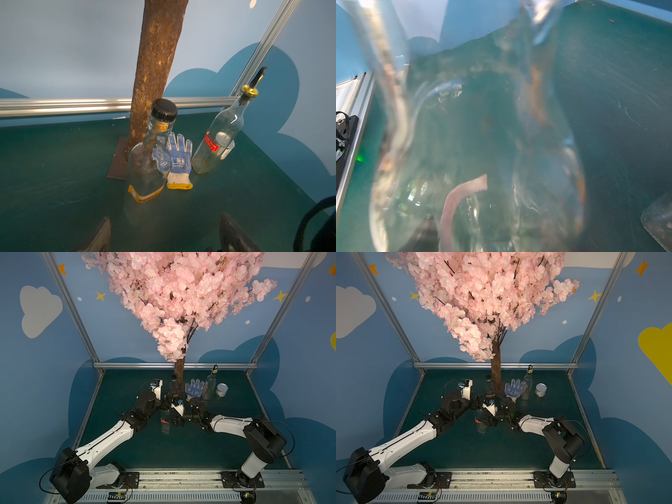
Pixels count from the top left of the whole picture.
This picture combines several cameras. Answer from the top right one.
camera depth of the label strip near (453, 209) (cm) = 23.0
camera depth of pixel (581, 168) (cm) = 24.3
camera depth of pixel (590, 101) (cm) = 31.5
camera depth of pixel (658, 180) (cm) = 22.5
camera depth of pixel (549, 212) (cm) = 21.4
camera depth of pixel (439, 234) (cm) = 7.1
